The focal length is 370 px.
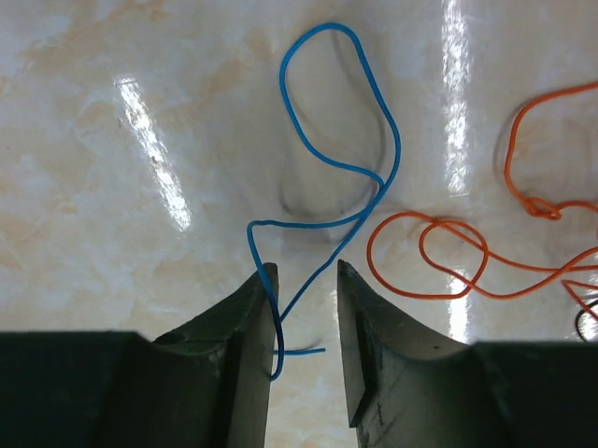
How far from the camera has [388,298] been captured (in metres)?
0.173

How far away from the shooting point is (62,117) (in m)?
0.132

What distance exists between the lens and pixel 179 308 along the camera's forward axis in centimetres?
17.6

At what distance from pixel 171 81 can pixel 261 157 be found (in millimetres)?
41

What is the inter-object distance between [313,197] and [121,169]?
7.6 cm

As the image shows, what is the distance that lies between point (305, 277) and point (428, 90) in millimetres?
92

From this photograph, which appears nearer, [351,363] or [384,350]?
[384,350]

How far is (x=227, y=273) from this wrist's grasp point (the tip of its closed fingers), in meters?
0.039

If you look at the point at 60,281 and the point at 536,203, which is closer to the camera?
the point at 536,203

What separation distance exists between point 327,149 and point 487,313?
4.51 inches

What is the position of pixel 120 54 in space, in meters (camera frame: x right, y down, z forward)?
(-0.062, -0.058, 0.122)

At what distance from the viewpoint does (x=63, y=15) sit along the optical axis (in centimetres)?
11.7

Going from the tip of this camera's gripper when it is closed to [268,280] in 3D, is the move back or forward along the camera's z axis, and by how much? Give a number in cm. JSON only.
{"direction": "back", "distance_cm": 3.0}

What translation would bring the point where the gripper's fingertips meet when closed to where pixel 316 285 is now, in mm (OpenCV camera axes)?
(5, 9, 20)

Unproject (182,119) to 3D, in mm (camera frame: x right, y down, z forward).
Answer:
(-44, -39, 133)

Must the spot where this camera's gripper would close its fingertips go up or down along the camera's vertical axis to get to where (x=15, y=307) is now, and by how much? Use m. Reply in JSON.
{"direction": "down", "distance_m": 0.022}

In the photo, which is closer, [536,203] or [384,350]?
[384,350]

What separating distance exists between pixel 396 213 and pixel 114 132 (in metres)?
0.114

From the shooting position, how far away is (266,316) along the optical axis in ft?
0.353

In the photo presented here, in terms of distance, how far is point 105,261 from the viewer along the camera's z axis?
0.536 ft

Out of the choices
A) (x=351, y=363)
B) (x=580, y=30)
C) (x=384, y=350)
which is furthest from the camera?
(x=580, y=30)

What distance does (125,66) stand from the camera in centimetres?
12.4

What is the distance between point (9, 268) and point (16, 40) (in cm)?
10.1

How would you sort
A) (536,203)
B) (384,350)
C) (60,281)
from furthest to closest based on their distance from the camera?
1. (60,281)
2. (536,203)
3. (384,350)

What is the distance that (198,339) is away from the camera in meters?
0.074

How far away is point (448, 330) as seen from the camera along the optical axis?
183 mm

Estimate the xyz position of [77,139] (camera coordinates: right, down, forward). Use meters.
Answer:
(-0.086, -0.032, 0.136)
